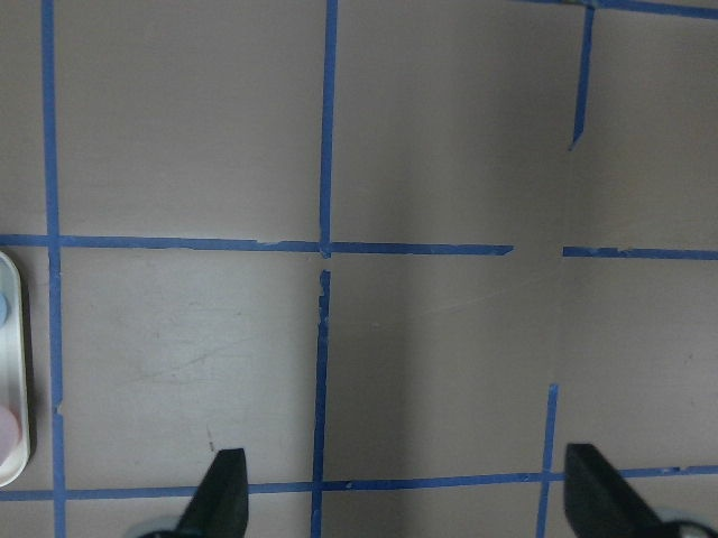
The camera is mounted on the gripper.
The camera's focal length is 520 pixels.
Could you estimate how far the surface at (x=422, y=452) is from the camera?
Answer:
52.8 cm.
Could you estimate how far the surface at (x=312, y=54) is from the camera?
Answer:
46.7 cm.
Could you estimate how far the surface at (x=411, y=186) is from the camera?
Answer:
49.3 cm.
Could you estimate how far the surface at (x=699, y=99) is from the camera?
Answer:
51.7 cm.
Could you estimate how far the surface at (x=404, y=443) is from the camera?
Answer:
52.5 cm.
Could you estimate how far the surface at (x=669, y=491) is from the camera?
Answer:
57.3 cm.
